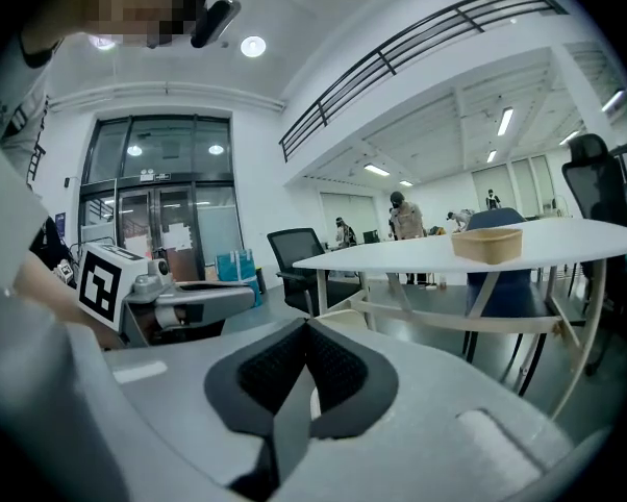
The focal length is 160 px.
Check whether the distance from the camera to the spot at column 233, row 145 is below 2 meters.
no
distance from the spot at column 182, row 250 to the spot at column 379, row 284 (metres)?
3.61 meters
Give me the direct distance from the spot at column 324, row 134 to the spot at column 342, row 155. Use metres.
0.83 meters
